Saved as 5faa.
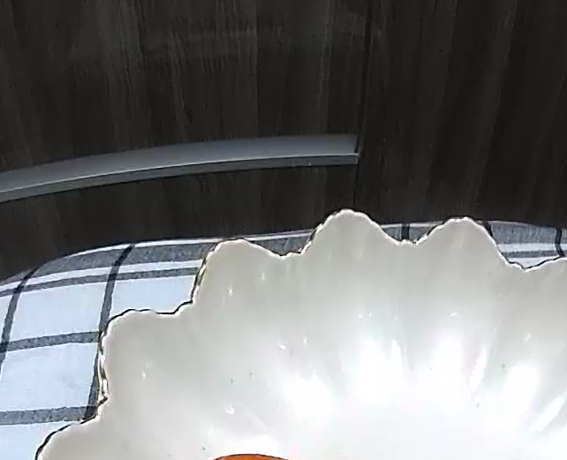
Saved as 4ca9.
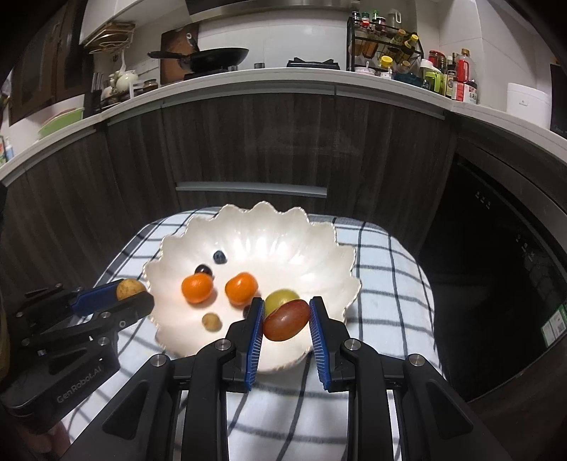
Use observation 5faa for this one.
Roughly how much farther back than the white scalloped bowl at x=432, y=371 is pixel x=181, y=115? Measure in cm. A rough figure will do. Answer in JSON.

{"estimate_cm": 32}

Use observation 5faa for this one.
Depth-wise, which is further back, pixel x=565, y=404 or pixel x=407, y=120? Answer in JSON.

{"estimate": "pixel x=407, y=120"}

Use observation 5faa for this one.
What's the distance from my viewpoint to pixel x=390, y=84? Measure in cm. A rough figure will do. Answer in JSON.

{"estimate_cm": 61}

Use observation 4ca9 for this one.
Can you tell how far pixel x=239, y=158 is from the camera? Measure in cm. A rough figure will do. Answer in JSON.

{"estimate_cm": 68}

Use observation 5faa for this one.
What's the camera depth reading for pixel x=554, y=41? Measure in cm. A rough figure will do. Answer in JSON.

{"estimate_cm": 59}

